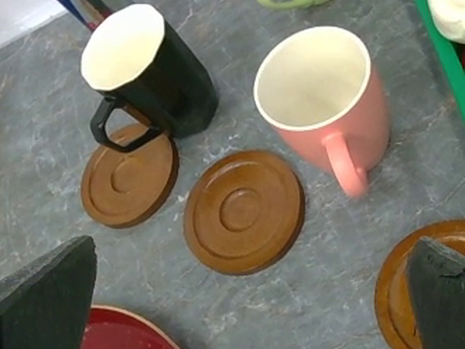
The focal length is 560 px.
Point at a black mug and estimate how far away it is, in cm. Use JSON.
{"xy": [147, 75], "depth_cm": 43.8}
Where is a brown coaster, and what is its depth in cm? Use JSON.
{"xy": [248, 202], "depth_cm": 46.9}
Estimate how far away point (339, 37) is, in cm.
37.7
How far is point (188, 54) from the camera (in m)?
0.476
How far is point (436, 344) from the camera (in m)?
0.128
